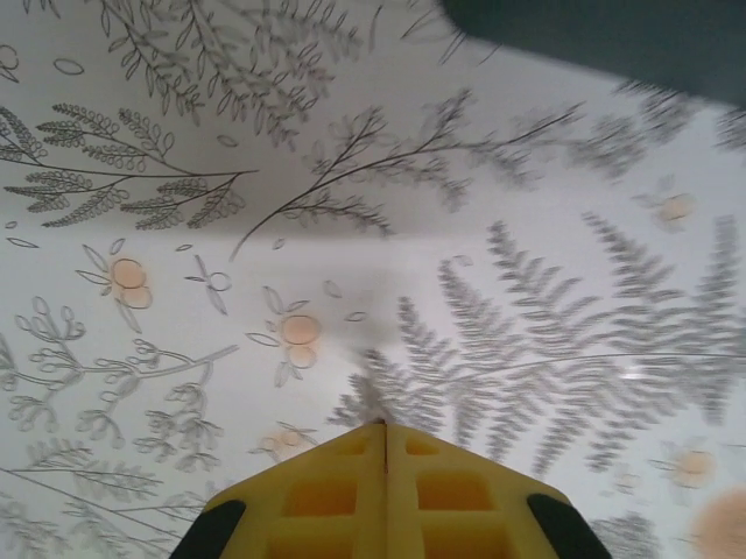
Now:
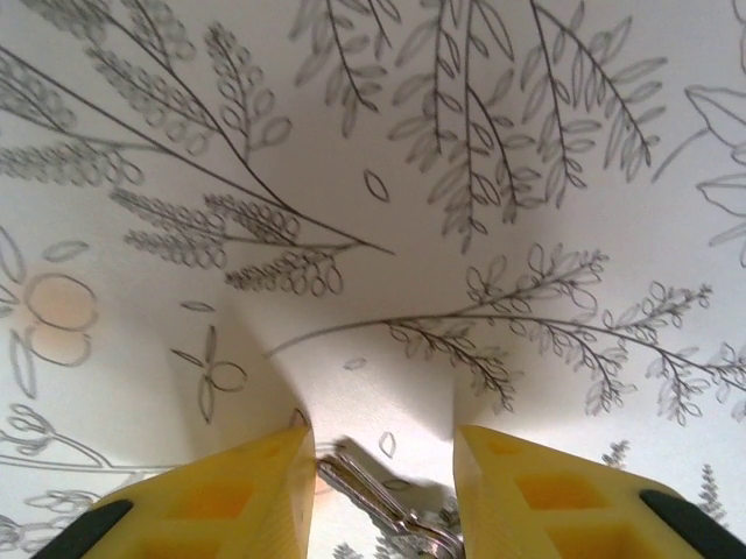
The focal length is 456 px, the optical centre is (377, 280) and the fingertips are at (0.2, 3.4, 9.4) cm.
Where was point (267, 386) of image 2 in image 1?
[242, 278]
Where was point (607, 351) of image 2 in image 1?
[429, 164]
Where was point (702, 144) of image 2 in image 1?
[384, 12]
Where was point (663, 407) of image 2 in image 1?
[505, 183]
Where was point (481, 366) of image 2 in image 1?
[353, 212]
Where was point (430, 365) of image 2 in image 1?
[321, 225]
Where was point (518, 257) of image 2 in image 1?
[326, 137]
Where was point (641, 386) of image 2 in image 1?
[474, 176]
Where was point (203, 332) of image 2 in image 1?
[194, 260]
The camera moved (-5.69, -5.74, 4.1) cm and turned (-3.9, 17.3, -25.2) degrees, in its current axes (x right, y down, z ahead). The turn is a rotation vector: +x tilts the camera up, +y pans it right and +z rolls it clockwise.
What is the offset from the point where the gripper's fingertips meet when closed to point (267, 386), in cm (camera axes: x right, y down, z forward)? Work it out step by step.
Match in image 1: (242, 278)
Lens distortion: small
With the camera's turn undone = (242, 278) rotated by (3.9, -17.3, 25.2) degrees = (99, 146)
Shift in y = 146 − 386 = -240 px
Pixels from centre = 146 − 280 = -134 px
Depth = (focal length × move down − pixels from centre × move ahead) ÷ shift = (456 × (-5.74) − (-134) × 4.1) ÷ (-240) = (-2617.44 − (-549.4)) ÷ (-240) = -2068.04 ÷ (-240) = 8.6 cm
Right of the camera = (x − centre x) × depth ÷ focal length = (267 − 377) × 8.6 ÷ 456 = -2.1 cm
Down from the camera = (y − centre y) × depth ÷ focal length = (386 − 280) × 8.6 ÷ 456 = 2.0 cm
Offset = (right, down, depth) − fingertips = (-2.1, 2.0, 8.6) − (0.2, 3.4, 9.4) = (-2.3, -1.4, -0.8) cm
Between the fingers? maybe
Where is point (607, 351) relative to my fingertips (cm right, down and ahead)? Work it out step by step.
Match in image 1: (429, 164)
Lens distortion: small
With the camera's turn undone = (429, 164) rotated by (3.9, -17.3, 25.2) degrees = (347, 136)
Shift in x = 347 − 607 = -260 px
Pixels from centre = 347 − 377 = -30 px
Depth = (focal length × move right − pixels from centre × move ahead) ÷ shift = (456 × (-5.69) − (-30) × 4.1) ÷ (-260) = (-2594.64 − (-123)) ÷ (-260) = -2471.64 ÷ (-260) = 9.5 cm
Right of the camera = (x − centre x) × depth ÷ focal length = (607 − 377) × 9.5 ÷ 456 = 4.8 cm
Down from the camera = (y − centre y) × depth ÷ focal length = (351 − 280) × 9.5 ÷ 456 = 1.5 cm
Offset = (right, down, depth) − fingertips = (4.8, 1.5, 9.5) − (0.2, 3.4, 9.4) = (4.6, -1.9, 0.1) cm
Between the fingers? maybe
